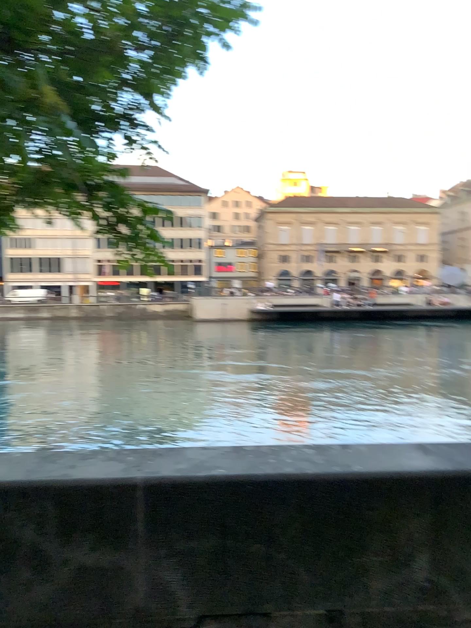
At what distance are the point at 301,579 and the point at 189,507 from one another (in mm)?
581

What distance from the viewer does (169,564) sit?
7.25 ft

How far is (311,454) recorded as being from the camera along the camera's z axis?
2334 millimetres

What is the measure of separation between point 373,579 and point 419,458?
559mm

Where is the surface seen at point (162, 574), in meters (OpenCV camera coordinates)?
(-0.31, 1.14, 2.21)

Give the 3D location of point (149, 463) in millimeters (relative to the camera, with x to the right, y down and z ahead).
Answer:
(-378, 698, 2312)

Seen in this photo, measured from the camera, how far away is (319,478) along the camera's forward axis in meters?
2.24

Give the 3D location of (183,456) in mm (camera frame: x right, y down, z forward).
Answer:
(-228, 673, 2338)

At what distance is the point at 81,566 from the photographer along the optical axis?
2.19 metres

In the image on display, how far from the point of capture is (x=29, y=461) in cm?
229

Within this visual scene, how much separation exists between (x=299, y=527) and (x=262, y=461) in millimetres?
314

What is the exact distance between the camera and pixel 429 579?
228 centimetres

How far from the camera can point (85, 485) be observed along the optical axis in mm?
2184

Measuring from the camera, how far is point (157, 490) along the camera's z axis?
7.21 feet

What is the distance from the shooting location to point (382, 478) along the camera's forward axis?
7.41 ft
